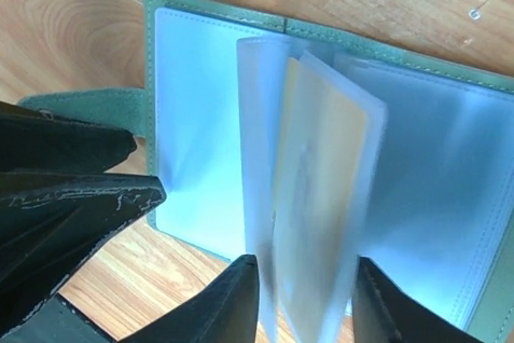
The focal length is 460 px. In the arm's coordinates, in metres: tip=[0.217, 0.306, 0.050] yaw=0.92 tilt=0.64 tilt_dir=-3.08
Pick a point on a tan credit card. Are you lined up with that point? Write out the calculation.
Tan credit card: pixel (320, 197)
Going straight down, the gripper lands at: (293, 258)
Error right in the image ≈ 0.012 m
Error up in the image ≈ 0.025 m
Image right, in the arm's axes = (cos(yaw), sin(yaw)) = (cos(0.92), sin(0.92)) = (0.606, 0.796)
Image up, in the arm's axes = (-sin(yaw), cos(yaw)) = (-0.796, 0.606)
Move = error right × image right + error up × image up = 0.012 × (0.606, 0.796) + 0.025 × (-0.796, 0.606) = (-0.013, 0.025) m
New position = tip + move = (0.217, 0.306) + (-0.013, 0.025) = (0.204, 0.331) m
Length of the move = √((-0.013)² + 0.025²) = 0.028 m
Lined up (within 0.02 m)? 0.028 ≥ 0.02, so no
